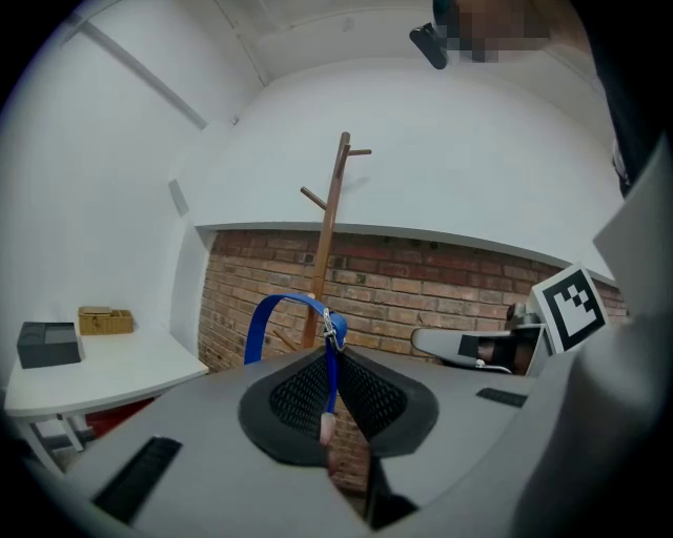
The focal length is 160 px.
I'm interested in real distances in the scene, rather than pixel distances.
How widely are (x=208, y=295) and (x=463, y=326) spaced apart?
4.314ft

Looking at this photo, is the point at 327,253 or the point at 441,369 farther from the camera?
the point at 327,253

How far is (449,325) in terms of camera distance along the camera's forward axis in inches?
19.98

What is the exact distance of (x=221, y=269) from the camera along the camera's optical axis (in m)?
0.826

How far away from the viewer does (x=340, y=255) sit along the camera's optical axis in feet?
2.156

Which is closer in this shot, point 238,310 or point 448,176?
point 448,176

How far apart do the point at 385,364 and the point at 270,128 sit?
1.175 meters

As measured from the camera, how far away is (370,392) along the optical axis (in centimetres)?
6.9

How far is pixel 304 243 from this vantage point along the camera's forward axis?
27.88 inches

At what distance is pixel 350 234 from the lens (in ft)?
2.163

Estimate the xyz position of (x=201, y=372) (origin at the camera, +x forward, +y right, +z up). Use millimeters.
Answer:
(481, -564, -439)

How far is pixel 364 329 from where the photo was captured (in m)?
0.586

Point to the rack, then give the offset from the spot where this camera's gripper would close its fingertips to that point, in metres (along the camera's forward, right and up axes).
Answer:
[324,263], offset (0.285, -0.034, 0.069)

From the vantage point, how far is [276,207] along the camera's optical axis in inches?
23.54

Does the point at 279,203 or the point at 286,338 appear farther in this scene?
the point at 279,203

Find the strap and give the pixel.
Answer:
(259, 324)

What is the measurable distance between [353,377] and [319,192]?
0.593 meters

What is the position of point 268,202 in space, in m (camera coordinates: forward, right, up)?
(0.612, -0.278, 0.284)

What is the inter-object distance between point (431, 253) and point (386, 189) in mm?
303
